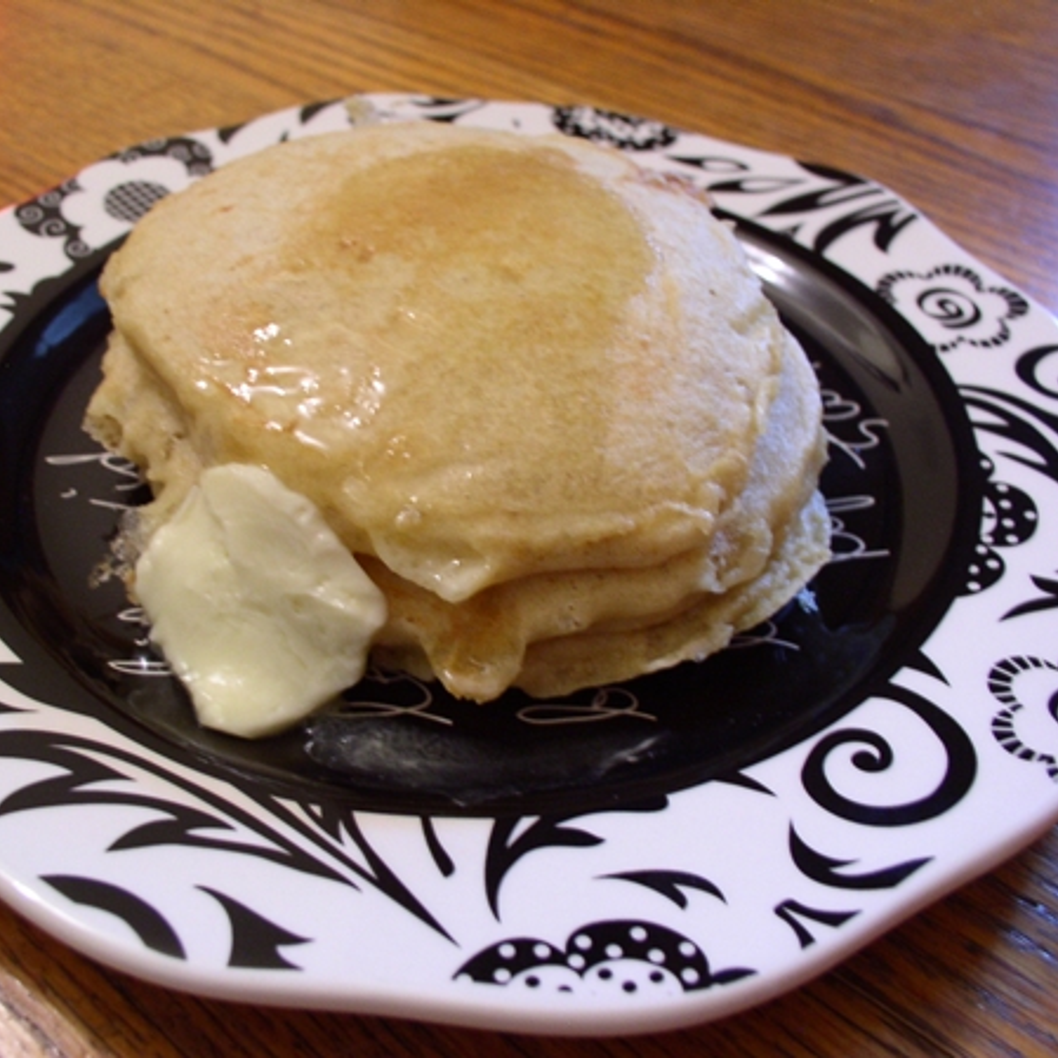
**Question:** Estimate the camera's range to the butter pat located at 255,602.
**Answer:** 246 millimeters.

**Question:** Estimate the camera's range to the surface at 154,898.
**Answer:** 210 millimeters.

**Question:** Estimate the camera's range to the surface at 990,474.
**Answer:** 289 millimeters.

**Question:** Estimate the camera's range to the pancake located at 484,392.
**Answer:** 243 millimeters.

